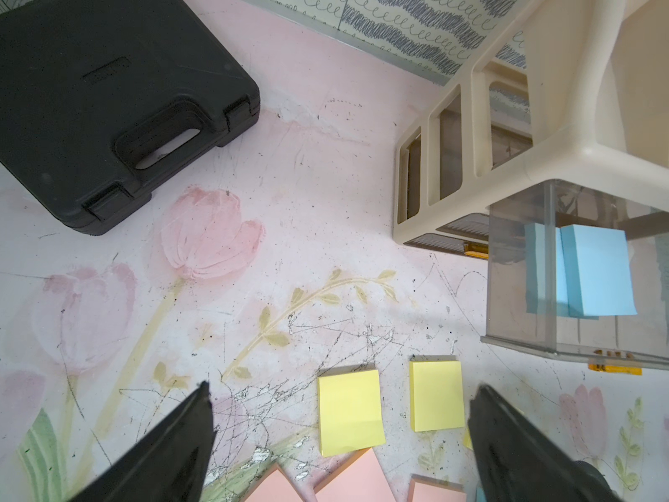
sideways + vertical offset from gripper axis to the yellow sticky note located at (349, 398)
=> Aligning the claw with the yellow sticky note located at (349, 398) in the gripper frame takes 0.3 in right and 8.5 in down.
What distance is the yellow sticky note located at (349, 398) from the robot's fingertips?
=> About 10.6 in from the yellow sticky note located at (349, 398).
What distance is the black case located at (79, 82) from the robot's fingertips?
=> About 14.0 in from the black case located at (79, 82).
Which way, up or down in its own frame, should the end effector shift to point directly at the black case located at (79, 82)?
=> To aim directly at the black case located at (79, 82), the end effector must shift, in its own frame, up.
